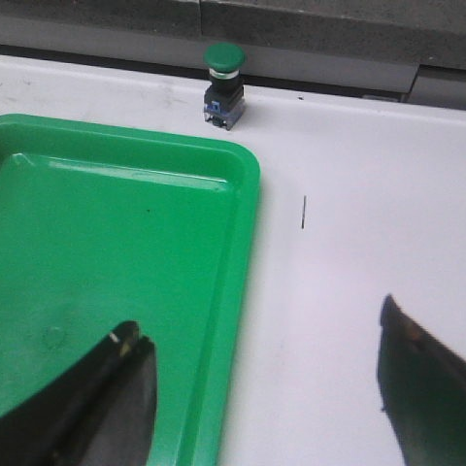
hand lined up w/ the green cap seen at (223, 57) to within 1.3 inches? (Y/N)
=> N
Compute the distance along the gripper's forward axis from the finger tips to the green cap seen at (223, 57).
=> Roughly 36.7 centimetres.
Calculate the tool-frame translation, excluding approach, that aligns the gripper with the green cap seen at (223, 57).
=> 3.4 centimetres to the left and 5.7 centimetres up.
